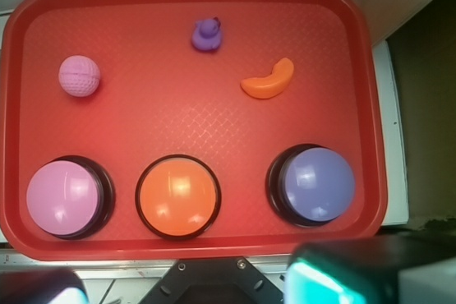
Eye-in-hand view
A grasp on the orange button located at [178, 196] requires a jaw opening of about 8.2 centimeters.
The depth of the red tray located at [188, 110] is 30.2 centimeters.
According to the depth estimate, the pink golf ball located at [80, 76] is 27.0 centimeters from the camera.
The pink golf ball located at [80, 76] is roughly 4.2 centimeters across.
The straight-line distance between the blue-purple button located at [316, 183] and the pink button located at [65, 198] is 24.2 centimeters.
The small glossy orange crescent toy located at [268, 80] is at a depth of 29.5 centimeters.
